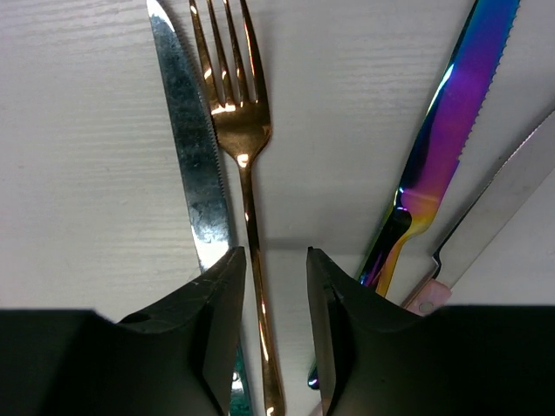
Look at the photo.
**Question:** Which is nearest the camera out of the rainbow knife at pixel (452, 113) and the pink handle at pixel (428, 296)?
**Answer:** the rainbow knife

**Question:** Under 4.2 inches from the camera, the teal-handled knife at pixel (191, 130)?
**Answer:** no

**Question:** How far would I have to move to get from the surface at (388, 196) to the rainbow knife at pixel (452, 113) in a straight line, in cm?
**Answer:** 3.9 centimeters

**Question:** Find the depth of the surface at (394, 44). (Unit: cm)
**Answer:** 12.2 centimeters

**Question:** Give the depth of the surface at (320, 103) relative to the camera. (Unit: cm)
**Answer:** 13.1 centimeters

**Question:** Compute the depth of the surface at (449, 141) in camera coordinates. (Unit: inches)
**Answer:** 5.1 inches

